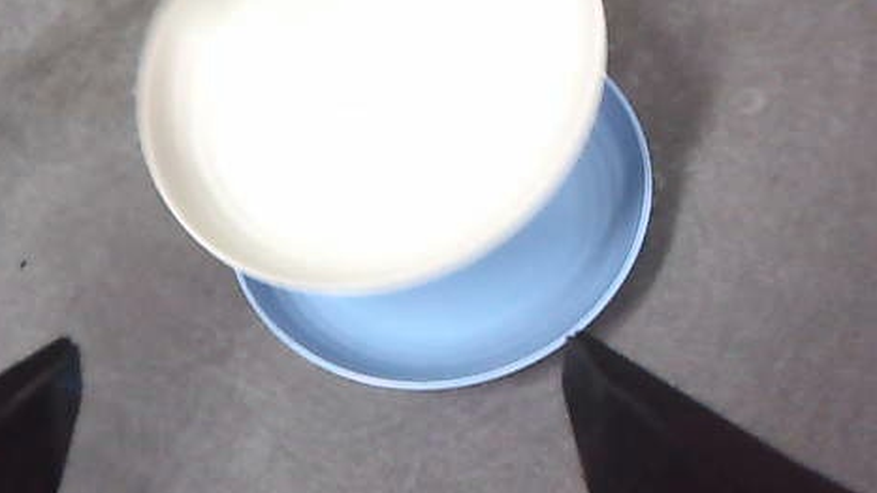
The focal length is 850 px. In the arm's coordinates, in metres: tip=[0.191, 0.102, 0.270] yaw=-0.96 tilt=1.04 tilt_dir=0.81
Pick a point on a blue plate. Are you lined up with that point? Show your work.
Blue plate: pixel (533, 296)
Where the gripper would land, going straight down: below the picture
Error right in the picture ≈ 0.020 m
Error up in the picture ≈ 0.126 m
Picture right, in the arm's axes = (cos(yaw), sin(yaw)) = (cos(-0.96), sin(-0.96)) = (0.574, -0.819)
Picture up, in the arm's axes = (-sin(yaw), cos(yaw)) = (0.819, 0.574)
Move = error right · picture right + error up · picture up = 0.020 · (0.574, -0.819) + 0.126 · (0.819, 0.574) = (0.115, 0.056) m
New position = tip + move = (0.191, 0.102) + (0.115, 0.056) = (0.306, 0.158) m
Distance to move = √(0.115² + 0.056²) = 0.128 m
Lined up (within 0.02 m)? 0.128 ≥ 0.02, so no
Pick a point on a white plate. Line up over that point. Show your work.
White plate: pixel (373, 70)
Where the gripper would land, going straight down: below the picture
Error right in the picture ≈ -0.028 m
Error up in the picture ≈ 0.201 m
Picture right, in the arm's axes = (cos(yaw), sin(yaw)) = (cos(-0.96), sin(-0.96)) = (0.574, -0.819)
Picture up, in the arm's axes = (-sin(yaw), cos(yaw)) = (0.819, 0.574)
Move = error right · picture right + error up · picture up = -0.028 · (0.574, -0.819) + 0.201 · (0.819, 0.574) = (0.149, 0.138) m
New position = tip + move = (0.191, 0.102) + (0.149, 0.138) = (0.340, 0.240) m
Distance to move = √(0.149² + 0.138²) = 0.203 m
Lined up before moving (within 0.02 m)? 0.203 ≥ 0.02, so no
